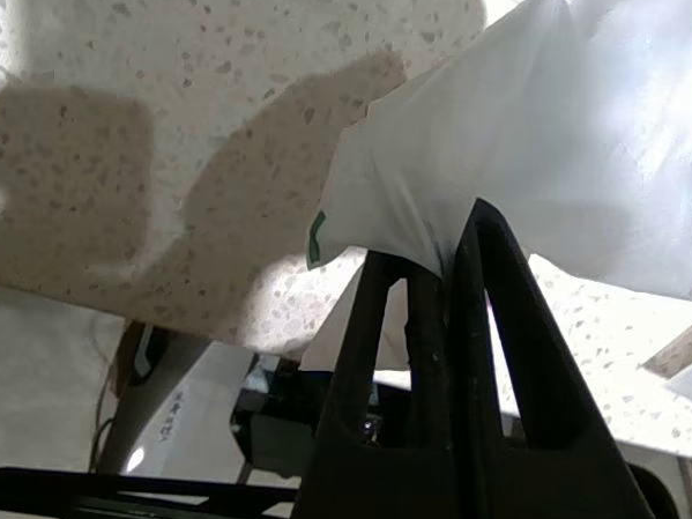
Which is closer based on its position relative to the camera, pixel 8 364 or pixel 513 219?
pixel 513 219

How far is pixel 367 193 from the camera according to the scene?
125mm

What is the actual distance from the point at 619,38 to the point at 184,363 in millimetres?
923

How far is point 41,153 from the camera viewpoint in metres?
0.209

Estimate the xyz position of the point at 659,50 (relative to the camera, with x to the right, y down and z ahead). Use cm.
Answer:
(5.2, -3.5, 12.2)

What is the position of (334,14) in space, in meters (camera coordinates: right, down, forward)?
(-0.003, -0.068, 0.208)

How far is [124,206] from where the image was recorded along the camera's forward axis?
0.219 m

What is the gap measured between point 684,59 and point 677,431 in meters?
0.212

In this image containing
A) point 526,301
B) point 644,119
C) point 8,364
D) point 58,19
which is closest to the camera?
point 526,301

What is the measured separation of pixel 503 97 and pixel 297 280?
0.128m

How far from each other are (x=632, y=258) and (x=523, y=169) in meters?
0.030

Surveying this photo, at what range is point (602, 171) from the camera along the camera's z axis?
13.0 centimetres

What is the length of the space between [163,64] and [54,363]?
1.161m

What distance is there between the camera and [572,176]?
5.10 inches

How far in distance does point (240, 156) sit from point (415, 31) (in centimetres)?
6.2

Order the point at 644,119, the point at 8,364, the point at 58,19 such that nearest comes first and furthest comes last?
the point at 644,119 < the point at 58,19 < the point at 8,364

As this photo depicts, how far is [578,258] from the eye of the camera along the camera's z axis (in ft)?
0.456

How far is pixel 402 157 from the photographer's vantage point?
0.399 ft

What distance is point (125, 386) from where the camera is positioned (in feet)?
3.497

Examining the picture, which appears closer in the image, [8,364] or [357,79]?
[357,79]

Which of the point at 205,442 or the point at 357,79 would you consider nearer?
the point at 357,79

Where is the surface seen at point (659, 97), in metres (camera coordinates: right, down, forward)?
(0.053, -0.028, 0.125)

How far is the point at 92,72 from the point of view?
203mm
